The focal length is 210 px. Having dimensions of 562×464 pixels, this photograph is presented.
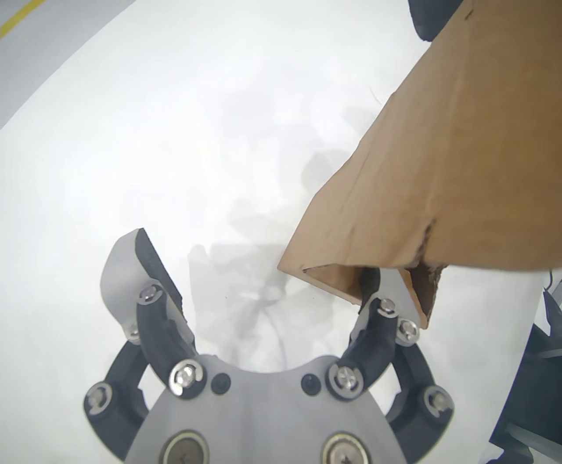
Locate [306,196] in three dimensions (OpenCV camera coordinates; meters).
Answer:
(0.037, -0.037, 0.203)

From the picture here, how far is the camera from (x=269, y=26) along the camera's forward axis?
229mm

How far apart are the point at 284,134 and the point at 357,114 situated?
0.090m

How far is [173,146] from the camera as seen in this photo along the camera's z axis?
0.193 metres

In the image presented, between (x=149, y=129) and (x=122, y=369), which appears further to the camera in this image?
(x=149, y=129)

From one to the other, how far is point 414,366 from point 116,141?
261 mm

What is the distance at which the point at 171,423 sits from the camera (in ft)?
0.164

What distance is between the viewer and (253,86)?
0.214m

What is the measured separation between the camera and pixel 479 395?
19.4 centimetres

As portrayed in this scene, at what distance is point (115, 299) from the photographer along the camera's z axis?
73 millimetres

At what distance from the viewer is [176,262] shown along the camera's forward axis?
0.586 feet

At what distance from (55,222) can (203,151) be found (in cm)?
14.2

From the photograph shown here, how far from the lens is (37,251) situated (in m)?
0.165

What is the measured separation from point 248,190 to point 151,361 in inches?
6.23

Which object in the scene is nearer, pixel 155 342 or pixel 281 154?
pixel 155 342

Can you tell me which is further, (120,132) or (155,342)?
(120,132)

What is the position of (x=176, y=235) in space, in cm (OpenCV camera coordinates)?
(-8.0, 0.0, 18.2)
